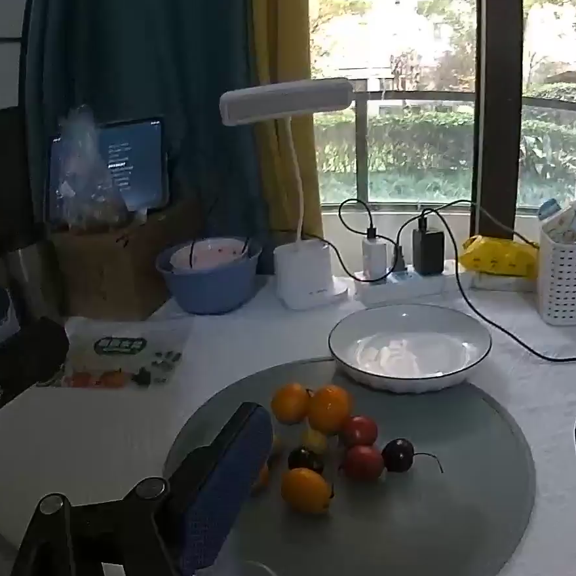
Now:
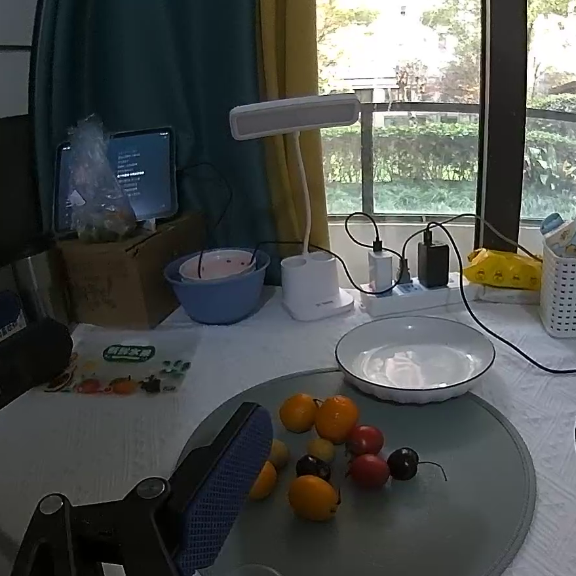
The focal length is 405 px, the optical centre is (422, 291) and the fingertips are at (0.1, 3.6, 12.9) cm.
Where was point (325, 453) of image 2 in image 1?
[318, 444]
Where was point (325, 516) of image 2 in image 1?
[318, 510]
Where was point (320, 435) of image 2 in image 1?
[313, 426]
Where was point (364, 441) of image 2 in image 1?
[357, 433]
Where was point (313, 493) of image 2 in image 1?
[306, 487]
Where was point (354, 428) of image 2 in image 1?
[347, 419]
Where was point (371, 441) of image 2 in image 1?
[365, 433]
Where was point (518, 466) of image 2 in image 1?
[516, 457]
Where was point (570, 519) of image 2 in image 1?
[571, 512]
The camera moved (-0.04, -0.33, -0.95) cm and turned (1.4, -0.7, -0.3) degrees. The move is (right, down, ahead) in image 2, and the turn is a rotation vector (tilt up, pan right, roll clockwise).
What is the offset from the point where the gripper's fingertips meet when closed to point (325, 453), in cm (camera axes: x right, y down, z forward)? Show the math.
Same point in image 1: (318, 444)
Lens distortion: too large to triangulate
Estimated depth ≈ 31.1 cm
Right of the camera ≈ -8.1 cm
Down from the camera ≈ 13.4 cm
Offset = (right, down, depth) − fingertips = (-8.1, 13.4, 31.1) − (0.1, 3.6, 12.9) = (-8.2, 9.8, 18.2) cm
Between the fingers? no
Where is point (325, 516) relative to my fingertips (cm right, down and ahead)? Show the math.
Same point in image 1: (318, 510)
Lens distortion: too large to triangulate
Estimated depth ≈ 25.2 cm
Right of the camera ≈ -7.0 cm
Down from the camera ≈ 16.1 cm
Offset = (right, down, depth) − fingertips = (-7.0, 16.1, 25.2) − (0.1, 3.6, 12.9) = (-7.1, 12.5, 12.3) cm
Between the fingers? no
